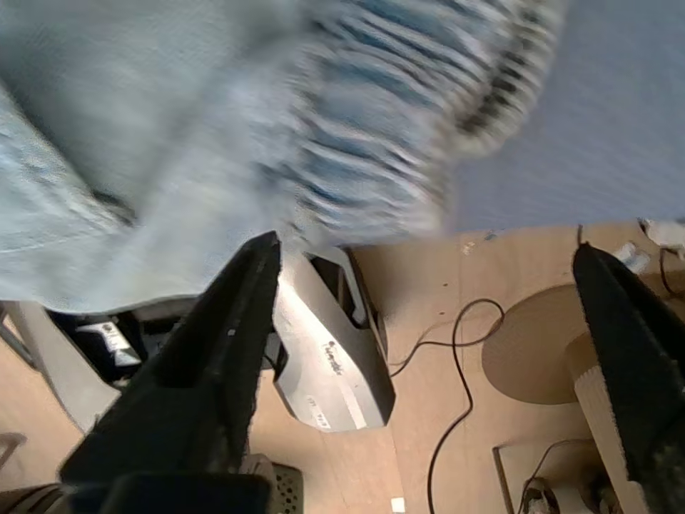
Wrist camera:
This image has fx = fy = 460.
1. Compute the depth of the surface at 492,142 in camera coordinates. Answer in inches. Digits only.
6.2
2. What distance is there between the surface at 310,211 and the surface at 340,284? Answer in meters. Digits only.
0.609
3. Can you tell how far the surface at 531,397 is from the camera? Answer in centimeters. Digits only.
96.2
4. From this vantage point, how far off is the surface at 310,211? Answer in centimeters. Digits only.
17.7
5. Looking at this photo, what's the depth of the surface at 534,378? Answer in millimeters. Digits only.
937
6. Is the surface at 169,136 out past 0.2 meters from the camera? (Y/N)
N
